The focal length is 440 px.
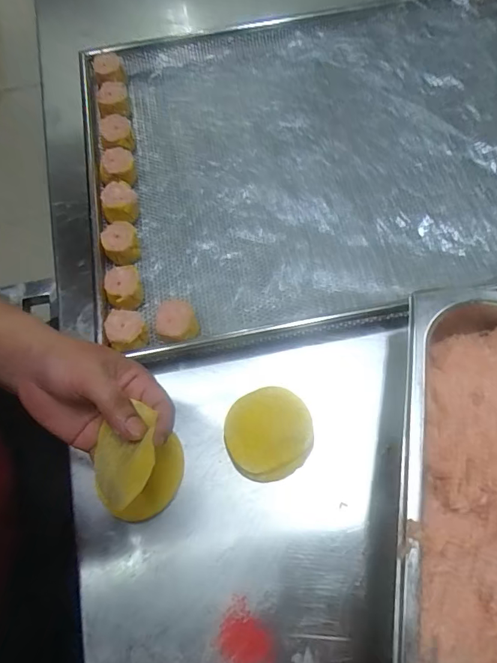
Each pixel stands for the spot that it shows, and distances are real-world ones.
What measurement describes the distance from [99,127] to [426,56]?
15.90 inches

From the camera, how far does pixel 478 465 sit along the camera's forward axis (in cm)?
35.0

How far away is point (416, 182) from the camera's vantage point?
495 millimetres

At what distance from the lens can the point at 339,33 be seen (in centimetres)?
55.2

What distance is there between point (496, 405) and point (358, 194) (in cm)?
25.7

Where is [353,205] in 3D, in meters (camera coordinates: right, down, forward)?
(0.115, -0.137, 0.483)

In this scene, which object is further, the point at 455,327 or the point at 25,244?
the point at 25,244

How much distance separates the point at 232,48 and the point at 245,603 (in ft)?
2.001

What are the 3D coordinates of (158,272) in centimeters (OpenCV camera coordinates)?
(-9.5, -6.2, 46.8)

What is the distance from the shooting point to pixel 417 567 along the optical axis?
310mm

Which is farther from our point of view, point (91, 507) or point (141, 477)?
point (91, 507)

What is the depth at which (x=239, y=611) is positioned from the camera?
1.197ft

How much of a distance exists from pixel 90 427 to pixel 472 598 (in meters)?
0.320

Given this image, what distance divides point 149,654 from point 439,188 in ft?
1.724

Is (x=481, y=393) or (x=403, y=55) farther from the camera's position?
(x=403, y=55)

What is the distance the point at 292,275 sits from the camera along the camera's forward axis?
1.491 ft

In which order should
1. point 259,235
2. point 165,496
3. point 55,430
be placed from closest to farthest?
point 55,430
point 165,496
point 259,235

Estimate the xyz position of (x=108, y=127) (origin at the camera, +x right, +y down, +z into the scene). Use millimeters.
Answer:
(-159, -233, 506)

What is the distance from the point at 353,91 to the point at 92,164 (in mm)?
319

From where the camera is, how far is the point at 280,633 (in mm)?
358

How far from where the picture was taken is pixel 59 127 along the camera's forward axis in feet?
3.539

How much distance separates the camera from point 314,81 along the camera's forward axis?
0.539 meters

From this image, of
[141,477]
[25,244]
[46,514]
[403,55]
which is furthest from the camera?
[25,244]
